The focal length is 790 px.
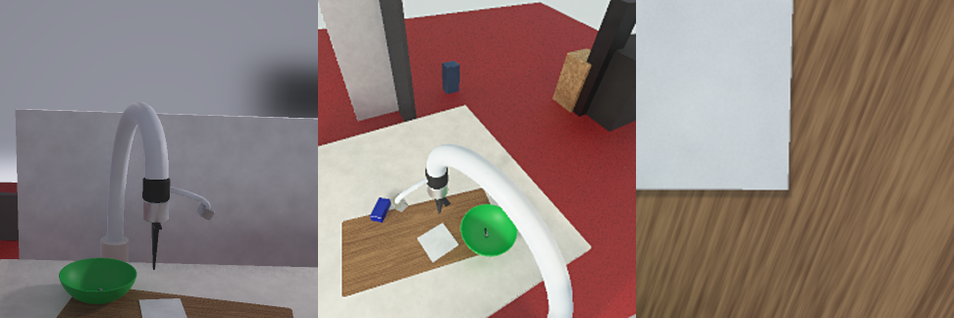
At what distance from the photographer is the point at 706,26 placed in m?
0.25

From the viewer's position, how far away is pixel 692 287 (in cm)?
29.9

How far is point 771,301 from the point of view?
303 mm

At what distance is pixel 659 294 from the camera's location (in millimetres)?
300
